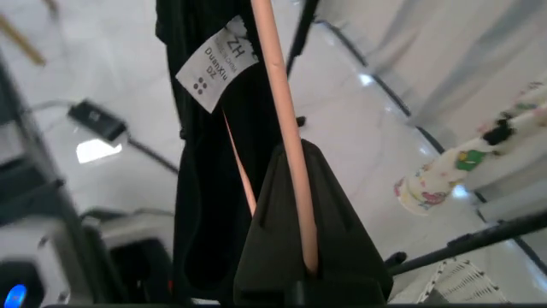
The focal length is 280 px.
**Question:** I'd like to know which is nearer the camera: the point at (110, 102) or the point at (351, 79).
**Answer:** The point at (110, 102) is closest.

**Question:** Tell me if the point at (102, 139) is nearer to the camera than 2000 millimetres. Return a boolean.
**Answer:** true

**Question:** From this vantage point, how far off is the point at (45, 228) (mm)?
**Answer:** About 288 millimetres.

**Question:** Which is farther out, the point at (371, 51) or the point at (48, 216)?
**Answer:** The point at (371, 51), by depth.

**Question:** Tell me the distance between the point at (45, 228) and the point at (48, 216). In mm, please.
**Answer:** About 21 millimetres apart.

